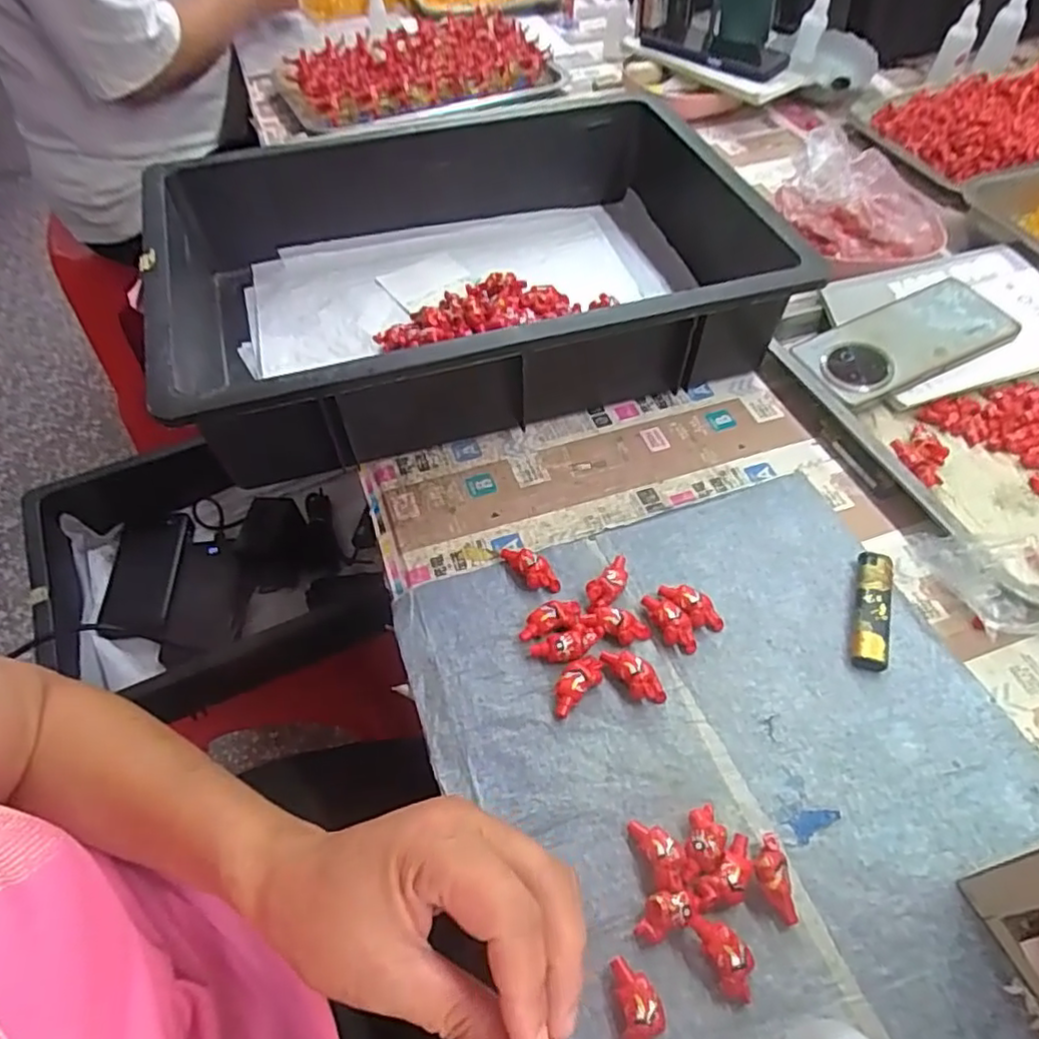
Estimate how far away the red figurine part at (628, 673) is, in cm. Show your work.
Edge pixels: (604, 650), (659, 704)
True span parallel to the image plane ≈ 4.3 cm
Span in pixels = √((659 − 604)² + (704 − 650)²) = 77 px
Focal length ≈ 660 px
Depth = focal length × true span ÷ span in pixels = 660 × 4.3 ÷ 77 = 36.9 cm
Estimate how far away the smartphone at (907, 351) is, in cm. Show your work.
Edge pixels: (823, 381), (991, 301)
True span parallel to the image plane ≈ 14.3 cm
Span in pixels = √((991 − 823)² + (381 − 301)²) = 186 px
Depth = focal length × true span ÷ span in pixels = 660 × 14.3 ÷ 186 = 50.7 cm
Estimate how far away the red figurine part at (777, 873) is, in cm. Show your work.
Edge pixels: (769, 833), (786, 926)
True span parallel to the image plane ≈ 4.5 cm
Span in pixels = √((786 − 769)² + (926 − 833)²) = 95 px
Depth = focal length × true span ÷ span in pixels = 660 × 4.5 ÷ 95 = 31.3 cm
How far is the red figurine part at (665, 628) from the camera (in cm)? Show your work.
Edge pixels: (650, 594), (690, 654)
True span parallel to the image plane ≈ 4.2 cm
Span in pixels = √((690 − 650)² + (654 − 594)²) = 72 px
Depth = focal length × true span ÷ span in pixels = 660 × 4.2 ÷ 72 = 38.5 cm
